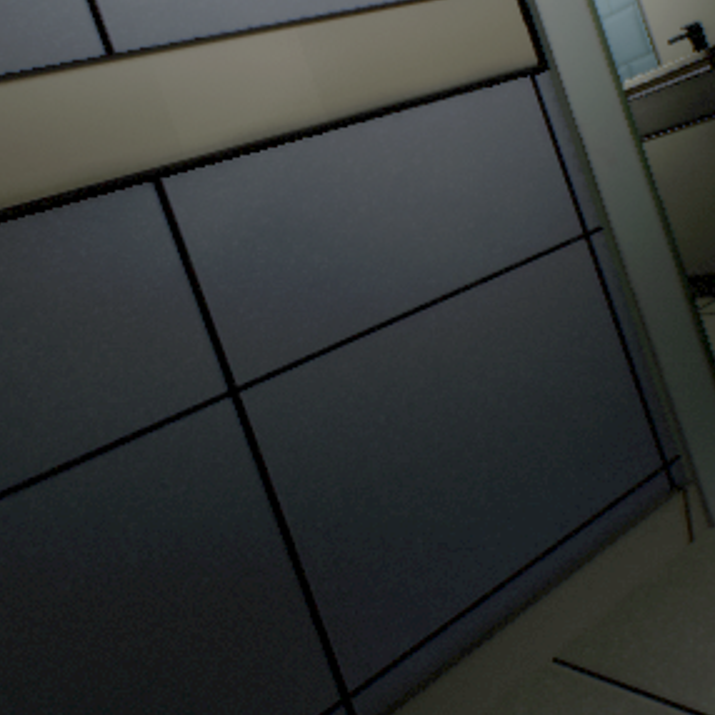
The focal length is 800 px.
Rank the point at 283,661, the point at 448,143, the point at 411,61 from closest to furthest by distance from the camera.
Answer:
the point at 283,661 → the point at 411,61 → the point at 448,143

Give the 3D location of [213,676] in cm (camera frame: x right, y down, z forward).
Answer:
(-20, 43, 114)

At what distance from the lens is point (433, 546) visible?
1.36 m

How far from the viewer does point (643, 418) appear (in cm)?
165

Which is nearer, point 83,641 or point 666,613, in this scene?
point 83,641

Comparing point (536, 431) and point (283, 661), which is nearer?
point (283, 661)

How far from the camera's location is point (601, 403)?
1.59 metres

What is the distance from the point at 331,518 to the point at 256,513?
0.13 meters

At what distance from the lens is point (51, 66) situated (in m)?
0.99

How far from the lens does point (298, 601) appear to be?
122cm

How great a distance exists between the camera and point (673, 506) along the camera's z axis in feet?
5.43

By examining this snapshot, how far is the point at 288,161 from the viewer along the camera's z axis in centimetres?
124

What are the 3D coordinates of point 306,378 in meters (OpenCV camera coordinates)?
(-0.08, 0.03, 1.24)

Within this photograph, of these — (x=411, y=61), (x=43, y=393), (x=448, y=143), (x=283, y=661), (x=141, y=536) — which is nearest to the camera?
(x=43, y=393)

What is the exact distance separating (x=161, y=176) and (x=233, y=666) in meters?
0.69

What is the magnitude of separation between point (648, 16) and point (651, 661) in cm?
332

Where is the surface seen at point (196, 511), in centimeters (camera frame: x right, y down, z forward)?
(-23, 21, 114)

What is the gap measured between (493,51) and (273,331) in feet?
2.19

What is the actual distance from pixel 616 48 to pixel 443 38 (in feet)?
9.92

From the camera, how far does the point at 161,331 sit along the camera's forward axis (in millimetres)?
1117

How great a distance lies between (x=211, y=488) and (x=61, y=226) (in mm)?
423

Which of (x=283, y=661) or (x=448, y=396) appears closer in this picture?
(x=283, y=661)

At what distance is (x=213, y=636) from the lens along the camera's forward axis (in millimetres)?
1147
